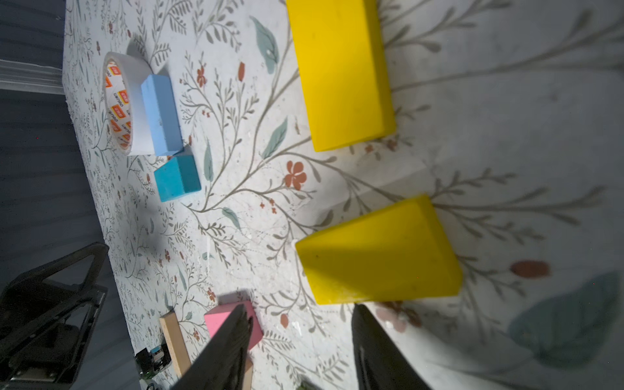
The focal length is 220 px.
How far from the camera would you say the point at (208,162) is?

approximately 17.5 centimeters

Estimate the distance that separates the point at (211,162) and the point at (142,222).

approximately 23.0 centimeters

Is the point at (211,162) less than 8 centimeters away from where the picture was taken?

no

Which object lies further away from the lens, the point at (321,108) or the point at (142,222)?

the point at (142,222)

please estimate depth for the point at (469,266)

approximately 7.7 centimeters

